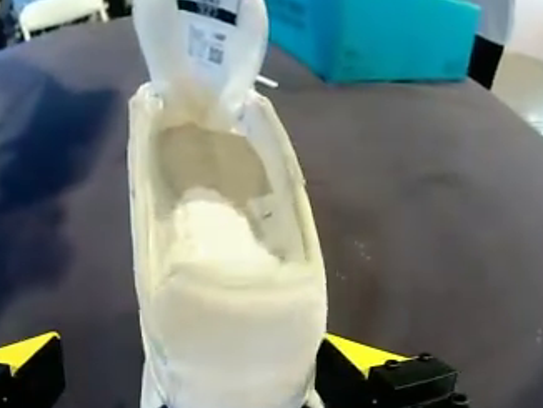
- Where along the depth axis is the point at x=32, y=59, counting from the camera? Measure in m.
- about 0.547 m
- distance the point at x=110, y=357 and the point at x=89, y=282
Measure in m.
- about 0.058 m
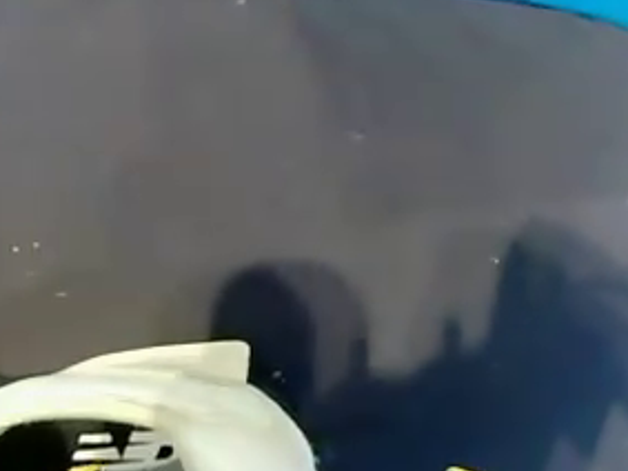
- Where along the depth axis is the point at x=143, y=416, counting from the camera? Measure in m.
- about 0.100 m
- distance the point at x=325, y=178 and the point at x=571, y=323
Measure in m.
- about 0.153 m
